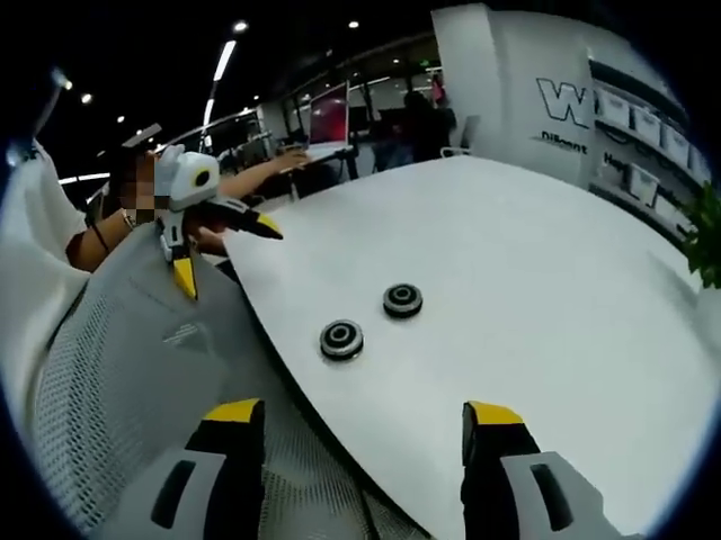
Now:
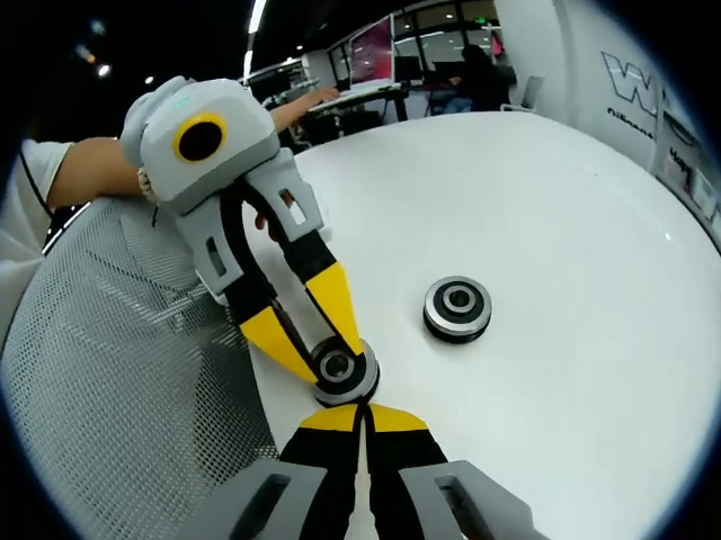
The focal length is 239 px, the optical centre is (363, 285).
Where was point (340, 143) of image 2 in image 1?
[304, 203]
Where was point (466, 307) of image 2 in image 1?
[406, 296]
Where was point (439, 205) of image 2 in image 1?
[387, 245]
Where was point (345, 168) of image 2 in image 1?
[315, 222]
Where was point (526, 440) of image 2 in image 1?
[459, 361]
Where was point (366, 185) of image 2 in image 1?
[334, 235]
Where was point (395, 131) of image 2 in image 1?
[349, 189]
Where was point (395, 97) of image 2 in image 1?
[348, 156]
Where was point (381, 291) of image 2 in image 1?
[356, 299]
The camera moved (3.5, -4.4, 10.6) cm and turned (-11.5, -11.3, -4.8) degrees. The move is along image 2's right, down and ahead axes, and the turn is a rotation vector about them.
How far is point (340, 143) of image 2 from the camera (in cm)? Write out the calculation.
In image 1: (304, 203)
Lens distortion: too large to triangulate
Depth by eye: about 45.2 cm
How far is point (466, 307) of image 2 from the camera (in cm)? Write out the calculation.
In image 1: (406, 296)
Lens distortion: too large to triangulate
Depth by eye: about 12.3 cm
